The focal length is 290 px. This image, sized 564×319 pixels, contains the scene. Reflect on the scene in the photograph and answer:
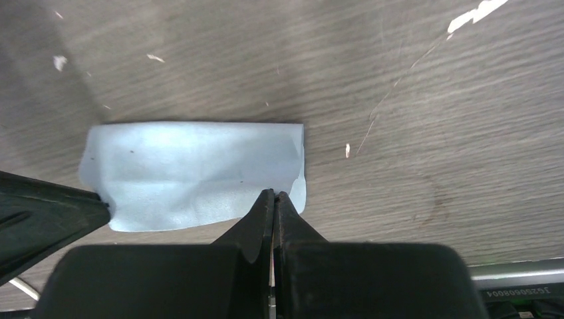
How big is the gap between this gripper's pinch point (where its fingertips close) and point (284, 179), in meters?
0.023

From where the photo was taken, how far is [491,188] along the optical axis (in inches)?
6.45

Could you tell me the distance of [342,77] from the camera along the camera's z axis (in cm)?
15.4

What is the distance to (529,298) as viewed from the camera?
179mm

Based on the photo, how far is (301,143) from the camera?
0.546ft

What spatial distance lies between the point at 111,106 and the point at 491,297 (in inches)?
10.80

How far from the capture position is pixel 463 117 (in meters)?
0.152

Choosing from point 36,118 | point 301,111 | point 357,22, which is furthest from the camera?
point 36,118

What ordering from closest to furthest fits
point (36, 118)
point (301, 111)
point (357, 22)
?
1. point (357, 22)
2. point (301, 111)
3. point (36, 118)

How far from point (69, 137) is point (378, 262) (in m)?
0.228

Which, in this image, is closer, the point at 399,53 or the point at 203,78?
the point at 399,53

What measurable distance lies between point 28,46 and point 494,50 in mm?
263

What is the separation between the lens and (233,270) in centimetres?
3.7

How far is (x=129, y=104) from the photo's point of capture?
18.0cm

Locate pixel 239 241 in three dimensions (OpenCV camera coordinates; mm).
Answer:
(-11, 22, 82)

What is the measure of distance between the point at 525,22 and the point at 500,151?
0.209 feet

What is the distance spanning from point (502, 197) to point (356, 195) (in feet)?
0.272

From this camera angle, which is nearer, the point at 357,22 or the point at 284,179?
the point at 357,22

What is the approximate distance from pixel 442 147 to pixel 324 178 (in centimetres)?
6.8

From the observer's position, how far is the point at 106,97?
0.591ft

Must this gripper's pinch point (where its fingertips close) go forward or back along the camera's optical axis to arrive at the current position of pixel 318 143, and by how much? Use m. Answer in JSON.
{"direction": "forward", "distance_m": 0.021}

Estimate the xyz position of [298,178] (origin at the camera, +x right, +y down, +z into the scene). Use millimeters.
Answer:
(12, 9, 174)

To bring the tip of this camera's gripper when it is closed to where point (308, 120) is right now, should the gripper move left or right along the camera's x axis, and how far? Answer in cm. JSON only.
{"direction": "right", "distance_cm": 2.0}

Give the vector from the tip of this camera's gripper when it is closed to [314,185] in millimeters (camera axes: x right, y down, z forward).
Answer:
(26, -4, 31)

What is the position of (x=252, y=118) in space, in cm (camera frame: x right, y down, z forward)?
(-1.5, -2.6, 17.1)

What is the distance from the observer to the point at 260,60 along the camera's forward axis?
0.157 meters
